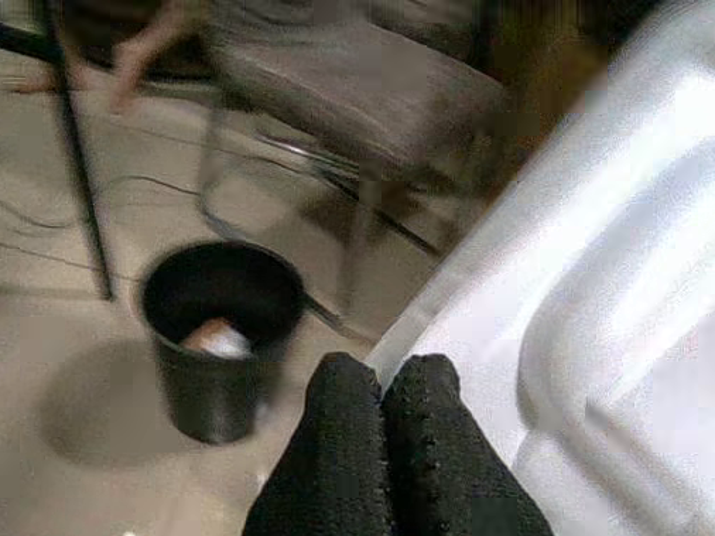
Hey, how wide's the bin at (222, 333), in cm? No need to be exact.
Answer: About 22 cm across.
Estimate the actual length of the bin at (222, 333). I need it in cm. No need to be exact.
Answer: Probably 32 cm.
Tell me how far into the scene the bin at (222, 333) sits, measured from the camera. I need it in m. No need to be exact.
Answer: I'd say 0.98 m.
